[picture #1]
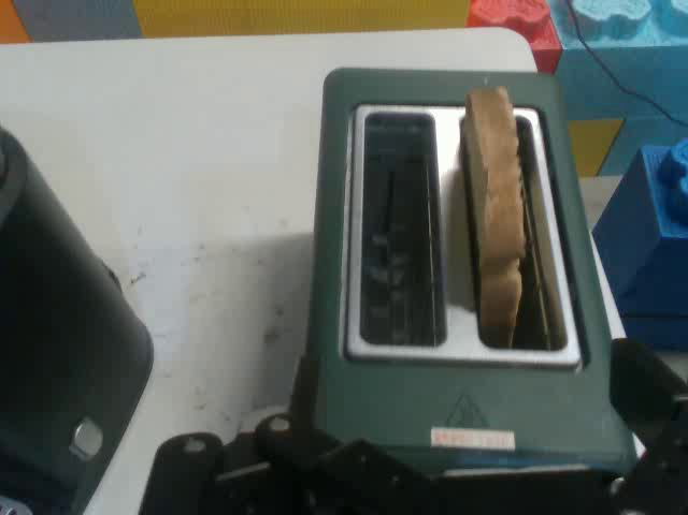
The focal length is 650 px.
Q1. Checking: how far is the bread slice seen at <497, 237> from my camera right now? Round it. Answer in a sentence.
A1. The depth at the bread slice seen at <497, 237> is 25 cm.

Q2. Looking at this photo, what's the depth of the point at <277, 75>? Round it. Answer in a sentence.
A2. The distance between the lens and the point at <277, 75> is 58 cm.

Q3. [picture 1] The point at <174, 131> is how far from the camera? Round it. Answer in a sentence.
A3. The distance between the lens and the point at <174, 131> is 54 cm.

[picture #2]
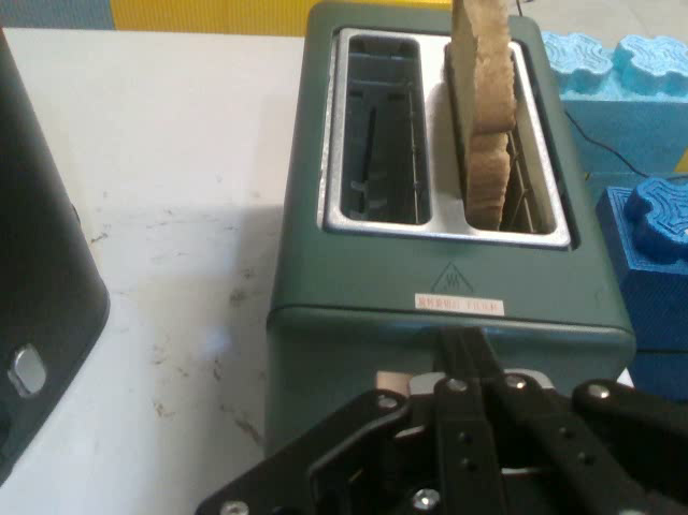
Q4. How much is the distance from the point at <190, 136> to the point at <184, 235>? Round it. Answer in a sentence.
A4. The point at <190, 136> and the point at <184, 235> sit about 11 cm from each other.

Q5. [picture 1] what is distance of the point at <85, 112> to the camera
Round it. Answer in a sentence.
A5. The point at <85, 112> has a depth from the camera of 55 cm.

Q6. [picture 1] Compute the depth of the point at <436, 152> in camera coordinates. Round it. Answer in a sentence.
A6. The z-distance from the camera to the point at <436, 152> is 32 cm.

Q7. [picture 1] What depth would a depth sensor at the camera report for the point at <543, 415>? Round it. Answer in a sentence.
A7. The estimated depth of the point at <543, 415> from the camera is 25 cm.

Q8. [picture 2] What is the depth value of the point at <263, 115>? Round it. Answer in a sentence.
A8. In camera coordinates, the point at <263, 115> has a depth of 54 cm.

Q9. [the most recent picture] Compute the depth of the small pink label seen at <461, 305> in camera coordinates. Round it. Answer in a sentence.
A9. The small pink label seen at <461, 305> appears at a camera distance of 22 cm.

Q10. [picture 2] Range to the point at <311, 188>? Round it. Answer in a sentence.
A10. The estimated depth of the point at <311, 188> from the camera is 25 cm.

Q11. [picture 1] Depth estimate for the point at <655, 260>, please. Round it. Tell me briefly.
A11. The depth of the point at <655, 260> is 85 cm.

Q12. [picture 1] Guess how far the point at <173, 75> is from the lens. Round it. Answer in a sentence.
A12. Along the camera's viewing axis, the point at <173, 75> is 57 cm out.

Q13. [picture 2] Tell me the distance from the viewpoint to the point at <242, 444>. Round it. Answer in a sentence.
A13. Along the camera's viewing axis, the point at <242, 444> is 35 cm out.

